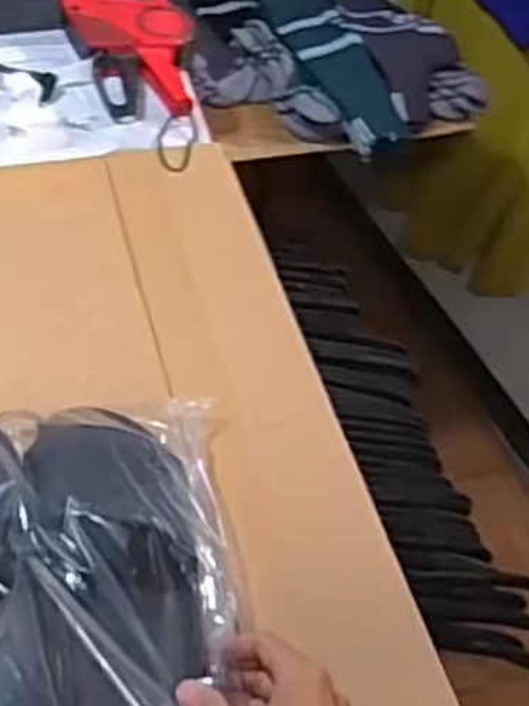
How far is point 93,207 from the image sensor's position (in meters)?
0.88

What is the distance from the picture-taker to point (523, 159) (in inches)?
60.96

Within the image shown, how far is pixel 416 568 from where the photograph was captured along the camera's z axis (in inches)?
40.39

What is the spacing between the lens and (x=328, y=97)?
1156 mm

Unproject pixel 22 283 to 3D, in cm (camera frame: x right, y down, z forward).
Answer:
(-21.8, -6.2, 82.0)

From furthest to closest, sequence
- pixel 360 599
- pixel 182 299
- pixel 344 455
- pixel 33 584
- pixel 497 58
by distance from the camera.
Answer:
pixel 497 58
pixel 182 299
pixel 344 455
pixel 360 599
pixel 33 584

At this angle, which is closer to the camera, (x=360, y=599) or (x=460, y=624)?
(x=360, y=599)

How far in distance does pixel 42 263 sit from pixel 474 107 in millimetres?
691

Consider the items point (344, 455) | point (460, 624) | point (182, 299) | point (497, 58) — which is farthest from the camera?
point (497, 58)

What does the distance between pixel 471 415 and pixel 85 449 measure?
134.1 centimetres

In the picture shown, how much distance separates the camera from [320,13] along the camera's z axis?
123.6cm

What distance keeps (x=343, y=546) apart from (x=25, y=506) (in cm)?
23.6

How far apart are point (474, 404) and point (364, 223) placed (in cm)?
52.1

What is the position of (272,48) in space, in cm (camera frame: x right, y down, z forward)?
(0.9, -39.2, 118.7)

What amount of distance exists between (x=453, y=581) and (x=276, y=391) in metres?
0.39

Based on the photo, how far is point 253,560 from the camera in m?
0.68

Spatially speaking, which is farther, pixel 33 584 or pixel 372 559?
pixel 372 559

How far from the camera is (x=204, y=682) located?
590 mm

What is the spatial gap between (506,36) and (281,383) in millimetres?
1015

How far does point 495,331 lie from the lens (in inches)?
78.10

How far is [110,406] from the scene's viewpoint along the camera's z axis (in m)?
0.74

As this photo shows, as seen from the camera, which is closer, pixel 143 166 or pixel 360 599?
pixel 360 599

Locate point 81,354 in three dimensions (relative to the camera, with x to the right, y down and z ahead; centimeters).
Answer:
(-15.4, 0.1, 77.5)
